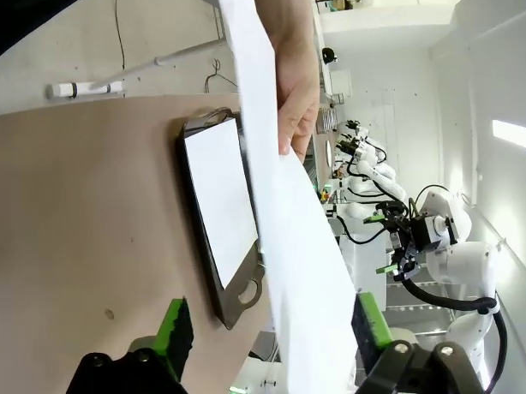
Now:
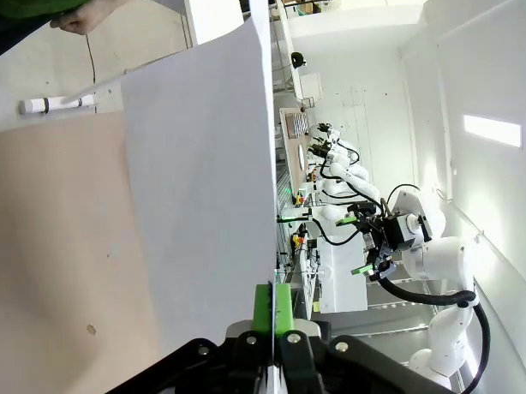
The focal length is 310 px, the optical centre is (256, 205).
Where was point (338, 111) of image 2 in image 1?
[367, 109]
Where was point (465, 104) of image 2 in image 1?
[494, 109]
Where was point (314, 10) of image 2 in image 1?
[346, 7]
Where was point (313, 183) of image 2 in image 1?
[338, 180]
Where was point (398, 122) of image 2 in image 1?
[427, 123]
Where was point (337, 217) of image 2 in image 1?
[362, 216]
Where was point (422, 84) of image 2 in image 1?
[452, 86]
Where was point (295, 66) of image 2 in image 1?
[325, 61]
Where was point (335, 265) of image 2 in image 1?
[356, 263]
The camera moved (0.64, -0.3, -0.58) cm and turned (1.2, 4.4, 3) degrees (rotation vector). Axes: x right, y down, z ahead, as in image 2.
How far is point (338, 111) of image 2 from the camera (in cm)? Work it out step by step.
Match in image 1: (367, 109)
Lens distortion: too large to triangulate
Depth ≈ 440.0 cm
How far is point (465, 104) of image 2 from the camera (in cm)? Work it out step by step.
Match in image 1: (494, 109)
Lens distortion: too large to triangulate
Depth ≈ 254.3 cm
